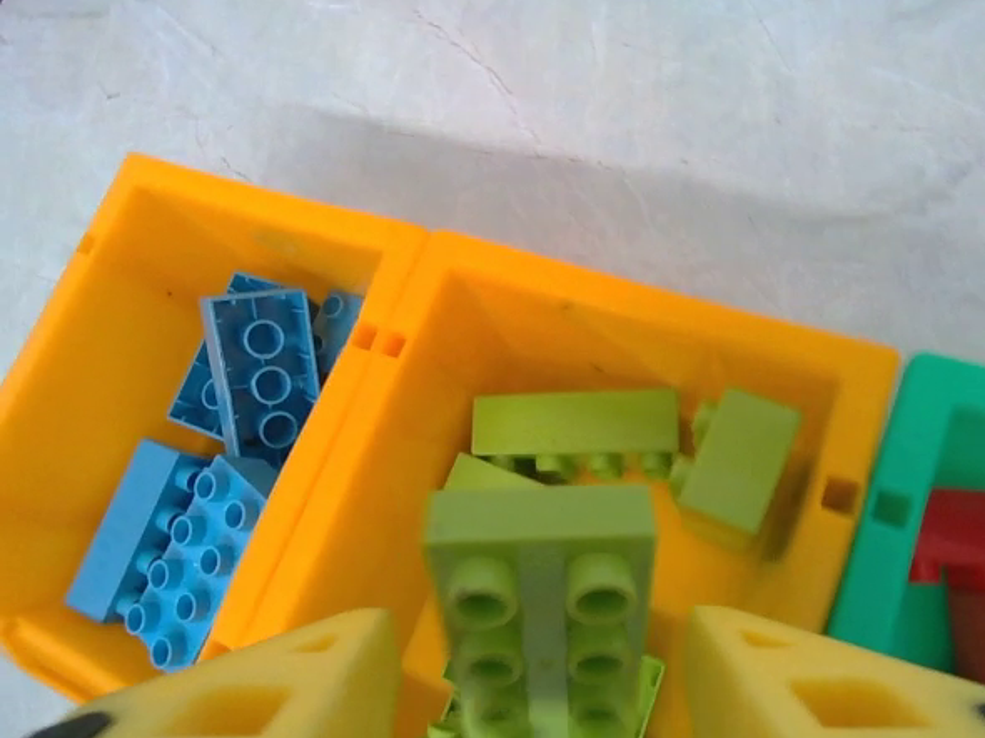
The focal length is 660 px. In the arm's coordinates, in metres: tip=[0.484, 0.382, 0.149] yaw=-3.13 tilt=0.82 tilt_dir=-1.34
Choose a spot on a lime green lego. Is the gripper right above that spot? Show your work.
Lime green lego: at (538, 568)
Going straight down, the gripper lands at: (544, 641)
Error right in the image ≈ 0.001 m
Error up in the image ≈ 0.010 m
Image right, in the arm's axes = (cos(yaw), sin(yaw)) = (cos(-3.13), sin(-3.13)) = (-1.000, -0.012)
Image up, in the arm's axes = (-sin(yaw), cos(yaw)) = (0.012, -1.000)
Move = error right × image right + error up × image up = 0.001 × (-1.000, -0.012) + 0.010 × (0.012, -1.000) = (-0.001, -0.010) m
Goal = tip + move = (0.484, 0.382) + (-0.001, -0.010) = (0.483, 0.372) m
Length of the move = √((-0.001)² + (-0.010)²) = 0.010 m
Lined up (within 0.02 m)? 0.010 < 0.02, so yes
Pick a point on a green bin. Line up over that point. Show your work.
Green bin: at (952, 411)
Going straight down, the gripper lands at: (544, 641)
Error right in the image ≈ 0.078 m
Error up in the image ≈ 0.043 m
Image right, in the arm's axes = (cos(yaw), sin(yaw)) = (cos(-3.13), sin(-3.13)) = (-1.000, -0.012)
Image up, in the arm's axes = (-sin(yaw), cos(yaw)) = (0.012, -1.000)
Move = error right × image right + error up × image up = 0.078 × (-1.000, -0.012) + 0.043 × (0.012, -1.000) = (-0.077, -0.044) m
Goal = tip + move = (0.484, 0.382) + (-0.077, -0.044) = (0.407, 0.338) m
Length of the move = √((-0.077)² + (-0.044)²) = 0.089 m
Lined up before the move (within 0.02 m)? 0.089 ≥ 0.02, so no
